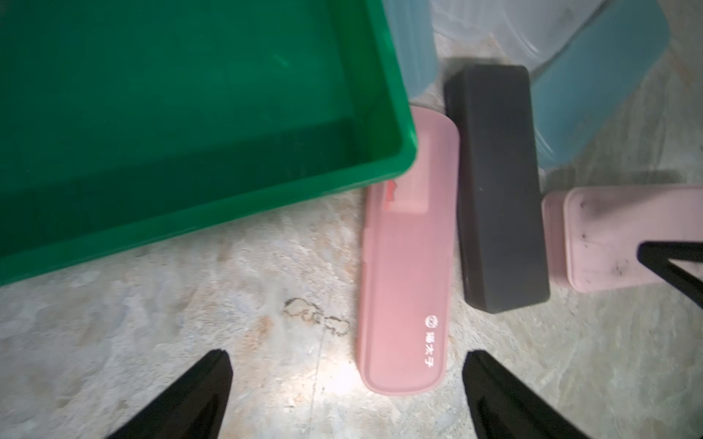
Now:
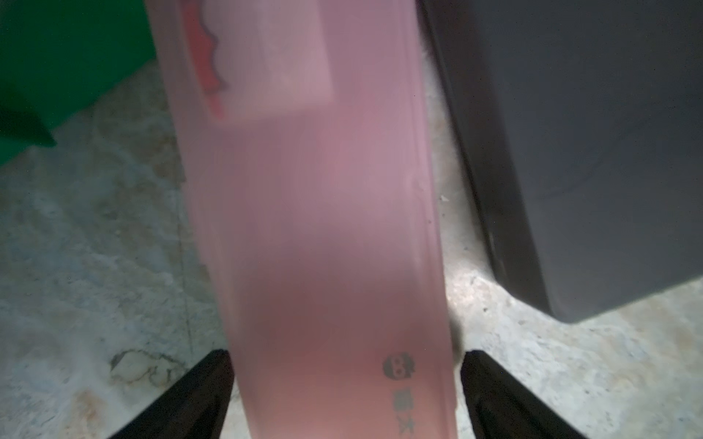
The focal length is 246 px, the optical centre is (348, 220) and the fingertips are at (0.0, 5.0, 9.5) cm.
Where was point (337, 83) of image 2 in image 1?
[427, 207]
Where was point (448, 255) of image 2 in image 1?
[450, 283]
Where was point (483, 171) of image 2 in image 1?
[468, 252]
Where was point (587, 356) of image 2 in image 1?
[495, 344]
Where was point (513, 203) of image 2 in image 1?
[479, 266]
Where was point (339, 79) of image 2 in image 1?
[428, 206]
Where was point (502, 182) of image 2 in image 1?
[476, 258]
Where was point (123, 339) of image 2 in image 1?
[297, 291]
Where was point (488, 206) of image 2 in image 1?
[467, 266]
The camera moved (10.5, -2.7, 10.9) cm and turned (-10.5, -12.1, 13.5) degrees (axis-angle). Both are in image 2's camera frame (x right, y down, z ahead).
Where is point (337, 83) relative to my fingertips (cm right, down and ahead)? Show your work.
In image 1: (427, 207)
Lens distortion: small
Corrected for the turn = (427, 207) rotated by (10.5, 12.1, -13.5) degrees = (481, 130)
Disparity in x = 481 - 337 = 144 px
Pixels from centre = 481 - 348 = 133 px
Depth = (focal length * move right - pixels from centre * move ahead) / disparity = (246 * 10.5 - 133 * 10.9) / 144 = (2583 - 1449.7) / 144 = 1133.3 / 144 = 7.9 cm
Right of the camera: about -0.3 cm
Down from the camera: about -4.1 cm
Offset = (right, down, depth) - fingertips = (-0.3, -4.1, 7.9) - (0.0, 5.0, 9.5) = (-0.3, -9.1, -1.6) cm
Is that point where the fingertips would close? no
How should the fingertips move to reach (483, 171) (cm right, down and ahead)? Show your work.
In image 1: (468, 252)
Lens distortion: small
Corrected for the turn = (468, 252) rotated by (10.5, 12.1, -13.5) degrees = (541, 168)
Disparity in x = 541 - 483 = 58 px
Pixels from centre = 541 - 348 = 193 px
Depth = (focal length * move right - pixels from centre * move ahead) / disparity = (246 * 10.5 - 193 * 10.9) / 58 = (2583 - 2103.7) / 58 = 479.3 / 58 = 8.3 cm
Right of the camera = (x - centre x) * depth / focal length = (483 - 348) * 8.3 / 246 = 4.6 cm
Down from the camera = (y - centre y) * depth / focal length = (171 - 220) * 8.3 / 246 = -1.7 cm
Offset = (right, down, depth) - fingertips = (4.6, -1.7, 8.3) - (0.0, 5.0, 9.5) = (4.6, -6.7, -1.2) cm
Is that point where the fingertips would close? no
